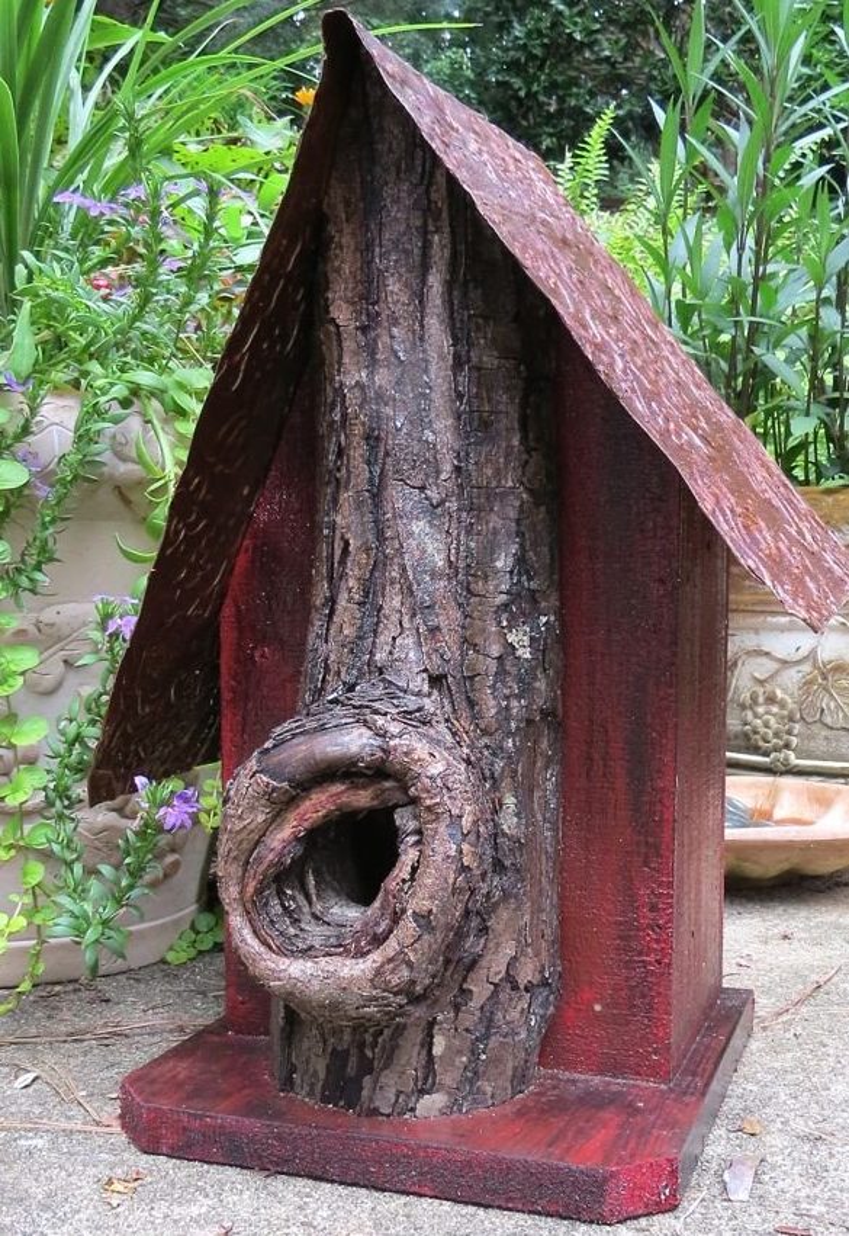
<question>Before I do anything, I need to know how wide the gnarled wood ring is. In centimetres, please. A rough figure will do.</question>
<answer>10 centimeters</answer>
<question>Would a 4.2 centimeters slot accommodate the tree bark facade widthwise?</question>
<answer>nope</answer>
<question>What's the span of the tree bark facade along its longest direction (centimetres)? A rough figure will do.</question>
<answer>41 centimeters</answer>
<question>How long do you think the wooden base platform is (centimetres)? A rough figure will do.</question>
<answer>22 centimeters</answer>
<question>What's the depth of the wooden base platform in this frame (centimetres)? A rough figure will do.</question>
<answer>73 centimeters</answer>
